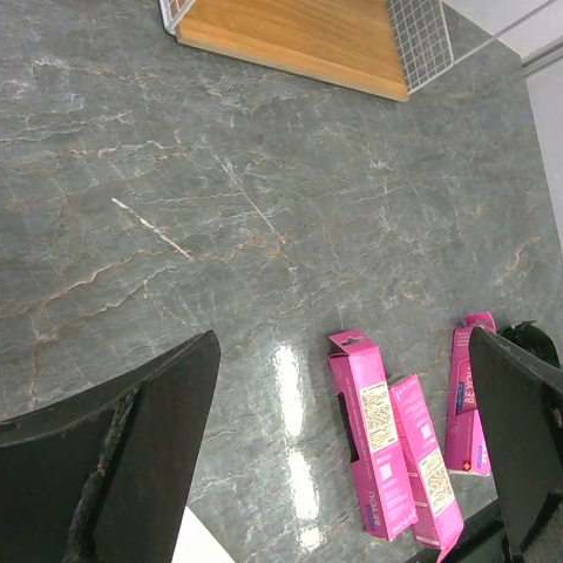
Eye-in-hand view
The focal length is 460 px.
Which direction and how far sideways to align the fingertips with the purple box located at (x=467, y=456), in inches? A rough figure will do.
right 5 in

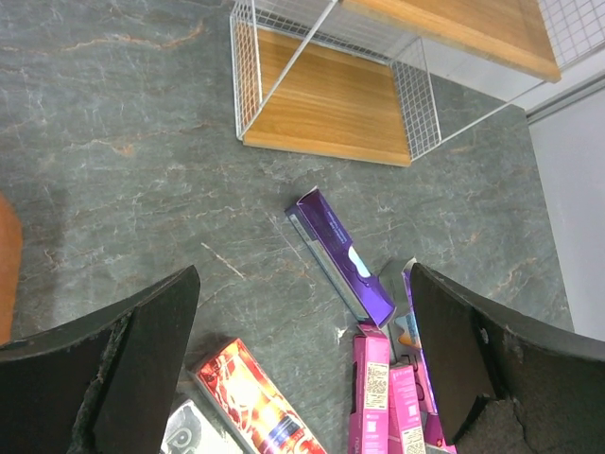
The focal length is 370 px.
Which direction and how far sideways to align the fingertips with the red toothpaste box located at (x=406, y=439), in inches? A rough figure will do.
right 5 in

